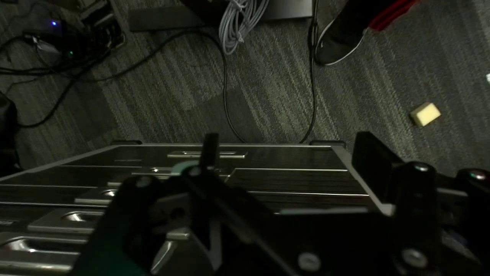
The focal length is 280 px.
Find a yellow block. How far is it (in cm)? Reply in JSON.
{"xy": [427, 114], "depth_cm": 88.9}
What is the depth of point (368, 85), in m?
0.933
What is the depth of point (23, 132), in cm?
120.0
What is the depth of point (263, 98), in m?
1.000
